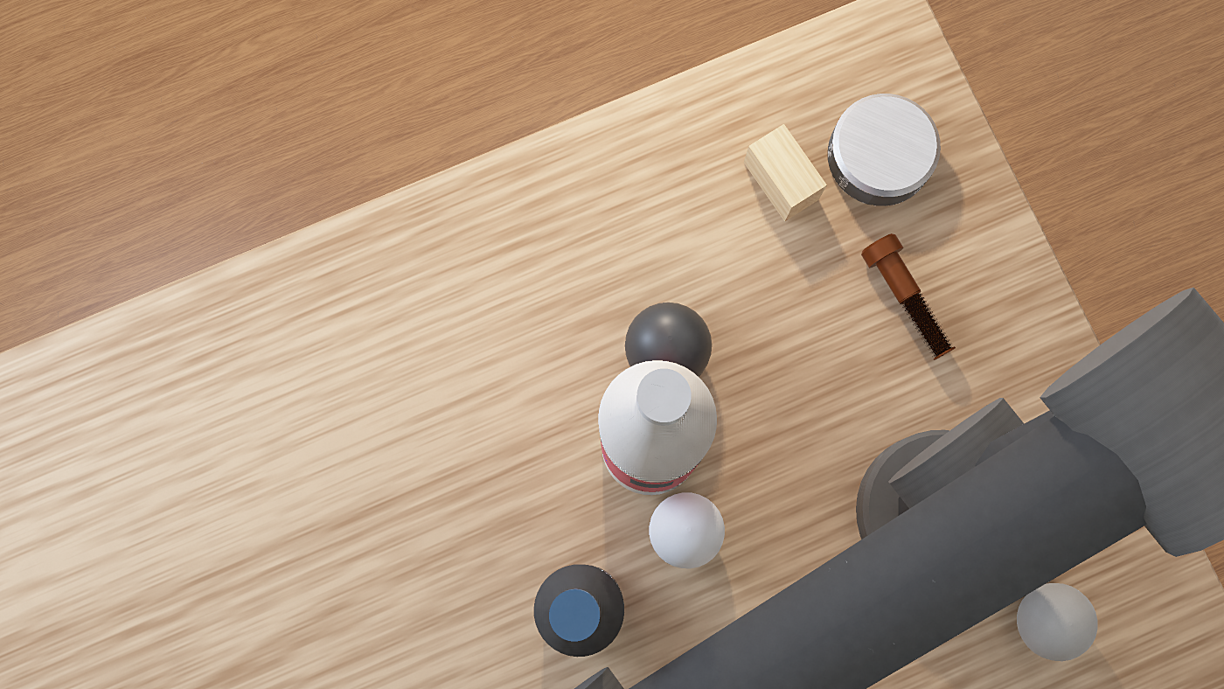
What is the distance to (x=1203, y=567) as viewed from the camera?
3.242 ft

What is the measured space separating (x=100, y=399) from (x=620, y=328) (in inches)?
16.27

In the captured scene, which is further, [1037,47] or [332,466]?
[1037,47]

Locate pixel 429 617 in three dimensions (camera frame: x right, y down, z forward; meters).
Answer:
(-0.139, 0.209, 0.984)

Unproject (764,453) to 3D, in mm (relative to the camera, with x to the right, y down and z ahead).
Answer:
(119, 85, 1005)

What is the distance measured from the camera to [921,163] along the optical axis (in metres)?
1.008

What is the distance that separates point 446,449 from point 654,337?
19.0 centimetres

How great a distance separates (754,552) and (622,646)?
124 mm

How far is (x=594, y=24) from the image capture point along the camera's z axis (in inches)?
70.91

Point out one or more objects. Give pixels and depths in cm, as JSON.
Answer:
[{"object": "ball", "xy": [686, 530], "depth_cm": 93.8}]

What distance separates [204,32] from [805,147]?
3.557 feet

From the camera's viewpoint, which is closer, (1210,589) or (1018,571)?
(1018,571)

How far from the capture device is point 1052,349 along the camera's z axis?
1018mm

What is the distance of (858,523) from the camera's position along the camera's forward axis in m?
0.983

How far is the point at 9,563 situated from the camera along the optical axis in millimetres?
993

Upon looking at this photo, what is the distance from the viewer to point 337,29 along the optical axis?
180.1 centimetres

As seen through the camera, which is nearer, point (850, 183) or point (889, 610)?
point (889, 610)

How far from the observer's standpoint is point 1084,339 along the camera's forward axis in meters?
1.019
